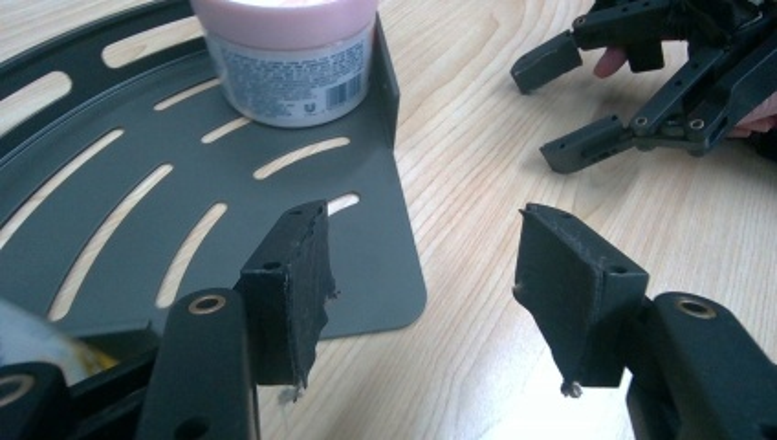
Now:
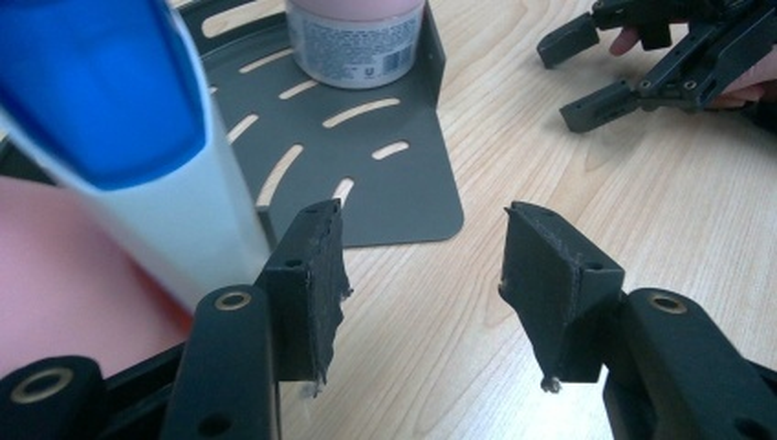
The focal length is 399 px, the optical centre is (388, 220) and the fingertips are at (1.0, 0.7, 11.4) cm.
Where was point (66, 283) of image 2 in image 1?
out of view
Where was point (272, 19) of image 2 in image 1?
[194, 43]
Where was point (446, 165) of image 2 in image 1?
[405, 224]
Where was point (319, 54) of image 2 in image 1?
[246, 88]
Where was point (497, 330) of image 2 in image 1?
out of view
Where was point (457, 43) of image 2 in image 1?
[419, 65]
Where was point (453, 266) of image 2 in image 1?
[422, 346]
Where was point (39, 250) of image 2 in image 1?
out of view
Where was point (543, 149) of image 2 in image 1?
[522, 195]
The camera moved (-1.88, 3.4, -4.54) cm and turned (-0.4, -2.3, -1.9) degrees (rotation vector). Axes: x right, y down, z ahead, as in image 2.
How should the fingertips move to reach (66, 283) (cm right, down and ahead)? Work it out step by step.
Match in image 1: out of view, so can't triangulate
Depth by eye ~ 9.7 cm
Right of the camera = (x - centre x) * depth / focal length = (66 - 388) * 9.7 / 399 = -7.8 cm
Down from the camera = (y - centre y) * depth / focal length = (283 - 220) * 9.7 / 399 = 1.5 cm
Offset = (right, down, depth) - fingertips = (-7.8, 1.5, 9.7) - (1.0, 0.7, 11.4) = (-8.8, 0.8, -1.7) cm
If I closed now, would that point be between the fingertips? no
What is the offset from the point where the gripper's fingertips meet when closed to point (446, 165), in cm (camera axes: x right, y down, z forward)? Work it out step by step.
Match in image 1: (405, 224)
Lens distortion: small
With the camera's turn undone = (405, 224) rotated by (0.4, 2.3, 1.9) degrees = (421, 222)
Parallax in y = 222 - 165 = 57 px
Pixels from centre = 222 - 220 = 2 px
Depth = (focal length * move down - pixels from centre * move ahead) / parallax = (399 * 3.4 - 2 * (-4.54)) / 57 = (1356.6 - (-9.08)) / 57 = 1365.68 / 57 = 24.0 cm
Right of the camera = (x - centre x) * depth / focal length = (446 - 388) * 24.0 / 399 = 3.5 cm
Down from the camera = (y - centre y) * depth / focal length = (165 - 220) * 24.0 / 399 = -3.3 cm
Offset = (right, down, depth) - fingertips = (3.5, -3.3, 24.0) - (1.0, 0.7, 11.4) = (2.5, -4.0, 12.6) cm
If I closed now, would that point be between the fingertips? no
